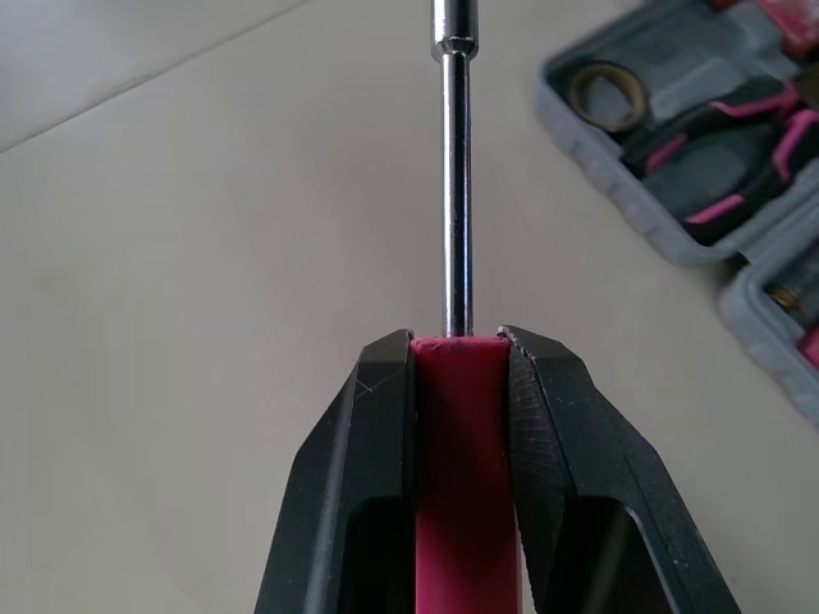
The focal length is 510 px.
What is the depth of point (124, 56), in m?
0.242
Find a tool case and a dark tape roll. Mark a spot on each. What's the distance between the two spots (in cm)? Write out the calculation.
Tool case: pixel (692, 51), depth ≈ 26.1 cm
Dark tape roll: pixel (618, 76), depth ≈ 24.9 cm
Difference in the image plane ≈ 4.7 cm
Depth difference = 26.1 − 24.9 = 1.2 cm
Distance = √(difference in the image plane² + depth difference²) = √(4.7² + 1.2²) = 4.9 cm
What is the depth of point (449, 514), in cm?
8.3
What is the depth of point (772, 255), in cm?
21.0
